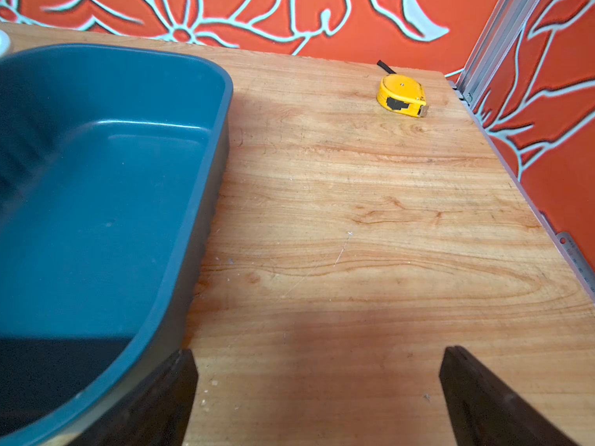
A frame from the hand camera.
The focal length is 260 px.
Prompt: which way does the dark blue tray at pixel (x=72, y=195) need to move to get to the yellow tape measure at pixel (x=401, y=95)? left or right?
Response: right

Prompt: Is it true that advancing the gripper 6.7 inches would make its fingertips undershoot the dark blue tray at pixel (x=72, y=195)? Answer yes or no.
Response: no

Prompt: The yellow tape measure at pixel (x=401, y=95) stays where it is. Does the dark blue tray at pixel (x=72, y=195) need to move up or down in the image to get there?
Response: up

